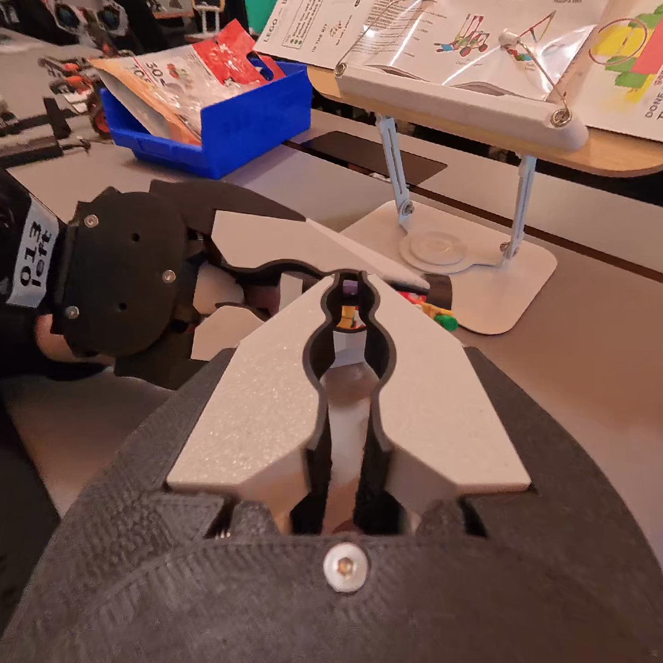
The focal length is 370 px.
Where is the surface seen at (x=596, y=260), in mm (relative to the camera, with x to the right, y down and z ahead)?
(296, -81, 393)

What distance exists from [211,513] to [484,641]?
0.041 metres

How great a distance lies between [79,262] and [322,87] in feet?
0.955

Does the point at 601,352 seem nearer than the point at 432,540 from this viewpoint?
No

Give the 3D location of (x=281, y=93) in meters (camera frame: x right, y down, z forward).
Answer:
(-0.080, -0.394, 0.595)

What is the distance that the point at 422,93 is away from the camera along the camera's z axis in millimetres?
261

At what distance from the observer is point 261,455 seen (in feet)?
0.229

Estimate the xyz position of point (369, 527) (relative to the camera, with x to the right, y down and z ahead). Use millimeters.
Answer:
(25, 118, 232)

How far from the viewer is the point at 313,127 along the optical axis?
716mm

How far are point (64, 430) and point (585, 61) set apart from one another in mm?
445

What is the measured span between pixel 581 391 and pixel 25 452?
41.1cm

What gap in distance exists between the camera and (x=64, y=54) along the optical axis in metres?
1.347

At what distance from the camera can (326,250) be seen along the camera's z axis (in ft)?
0.535

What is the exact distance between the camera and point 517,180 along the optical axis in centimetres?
52.6

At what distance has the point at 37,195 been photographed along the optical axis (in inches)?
22.04

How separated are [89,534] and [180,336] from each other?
112 millimetres

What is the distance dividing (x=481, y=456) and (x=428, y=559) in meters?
0.023

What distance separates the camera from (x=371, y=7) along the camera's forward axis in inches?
12.55

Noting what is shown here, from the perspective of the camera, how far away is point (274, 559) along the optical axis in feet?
0.172

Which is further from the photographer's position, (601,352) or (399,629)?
(601,352)
